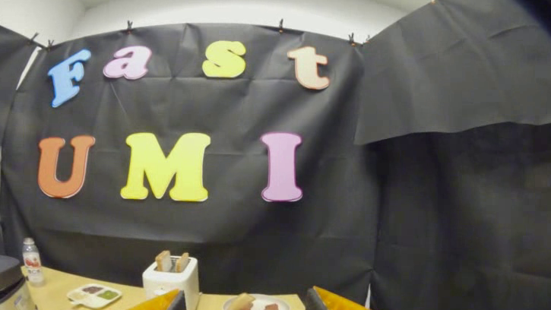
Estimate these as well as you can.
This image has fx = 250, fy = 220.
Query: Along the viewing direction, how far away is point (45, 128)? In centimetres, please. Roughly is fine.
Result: Estimated at 72 centimetres.
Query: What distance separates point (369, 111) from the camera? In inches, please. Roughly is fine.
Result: Estimated at 37 inches.
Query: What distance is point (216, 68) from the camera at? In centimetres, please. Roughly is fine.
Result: Approximately 98 centimetres.
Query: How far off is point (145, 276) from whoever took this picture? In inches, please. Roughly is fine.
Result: It's about 17 inches away.
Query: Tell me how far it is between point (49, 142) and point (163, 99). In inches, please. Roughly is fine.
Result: approx 22 inches
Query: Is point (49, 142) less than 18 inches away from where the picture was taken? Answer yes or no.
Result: no
